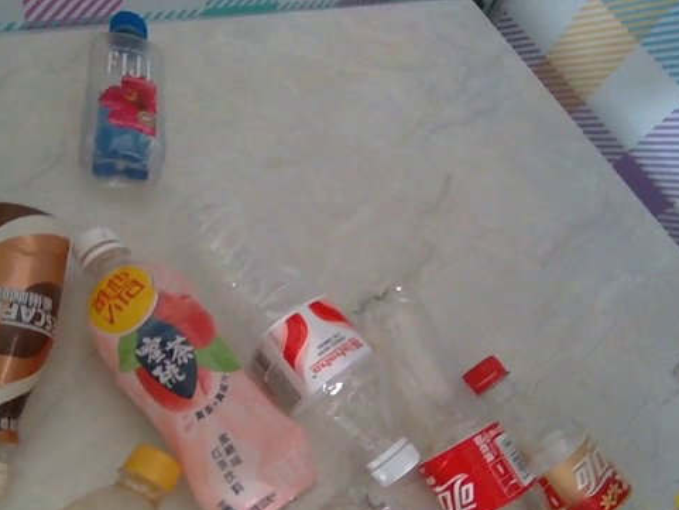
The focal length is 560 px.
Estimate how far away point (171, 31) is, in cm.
51.6
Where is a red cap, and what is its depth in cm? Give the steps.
Pixel: (489, 372)
Edges: (470, 386), (500, 363)
Apparent size = √((500 − 470)² + (386 − 363)²) = 38 px
True size ≈ 2.8 cm
Distance = focal length × true size ÷ apparent size = 560 × 2.8 ÷ 38 = 41.3 cm
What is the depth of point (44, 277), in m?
0.317
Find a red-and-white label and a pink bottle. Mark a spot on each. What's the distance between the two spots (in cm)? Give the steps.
Red-and-white label: at (479, 475), depth ≈ 34.2 cm
Pink bottle: at (242, 451), depth ≈ 29.5 cm
Gap across the image ≈ 14.3 cm
Depth gap = 34.2 − 29.5 = 4.7 cm
Straight-line distance = √(gap across the image² + depth gap²) = √(14.3² + 4.7²) = 15.1 cm
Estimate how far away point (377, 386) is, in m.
0.357
